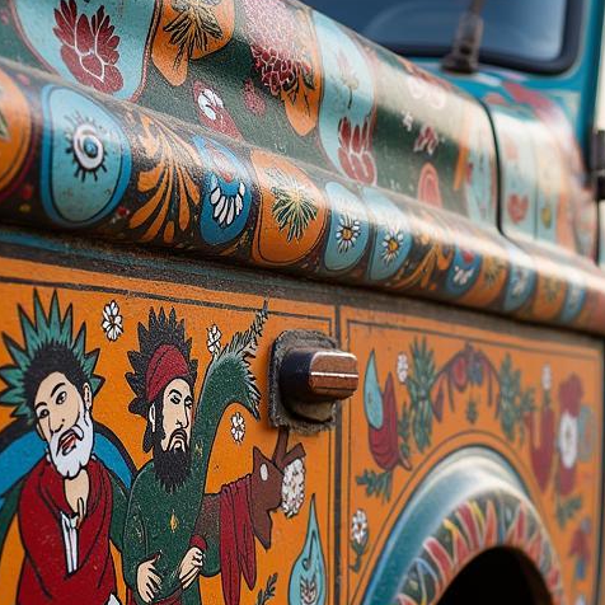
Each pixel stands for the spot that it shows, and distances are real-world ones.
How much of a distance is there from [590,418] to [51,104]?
4.83 ft

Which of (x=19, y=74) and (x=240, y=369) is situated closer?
(x=19, y=74)

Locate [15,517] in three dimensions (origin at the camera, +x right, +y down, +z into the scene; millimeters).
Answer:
(-197, 148, 985)

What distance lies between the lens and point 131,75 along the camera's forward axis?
1.18 meters

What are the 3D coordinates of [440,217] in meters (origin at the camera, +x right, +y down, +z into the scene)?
(0.17, -0.10, 1.72)

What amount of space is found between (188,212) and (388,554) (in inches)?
22.7

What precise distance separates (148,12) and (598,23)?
1445 millimetres

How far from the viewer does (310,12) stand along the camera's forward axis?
4.98 feet

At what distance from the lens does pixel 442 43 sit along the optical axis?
2373 mm

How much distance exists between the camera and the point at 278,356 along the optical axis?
133cm

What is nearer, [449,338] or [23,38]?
[23,38]

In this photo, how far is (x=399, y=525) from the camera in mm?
1597

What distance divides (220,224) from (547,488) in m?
1.03

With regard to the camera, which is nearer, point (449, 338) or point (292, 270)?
point (292, 270)

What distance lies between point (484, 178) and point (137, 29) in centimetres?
82

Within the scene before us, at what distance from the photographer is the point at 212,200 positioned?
1184 mm

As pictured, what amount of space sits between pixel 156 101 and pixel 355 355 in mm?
416

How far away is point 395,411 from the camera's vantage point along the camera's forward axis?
161cm

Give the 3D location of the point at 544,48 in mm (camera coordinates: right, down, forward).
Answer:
(405, -423, 2408)

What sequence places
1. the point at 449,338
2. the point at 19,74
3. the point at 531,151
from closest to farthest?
1. the point at 19,74
2. the point at 449,338
3. the point at 531,151

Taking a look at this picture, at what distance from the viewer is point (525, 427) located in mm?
2012

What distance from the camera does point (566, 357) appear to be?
2.19 m

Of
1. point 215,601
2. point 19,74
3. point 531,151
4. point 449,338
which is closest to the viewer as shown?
point 19,74
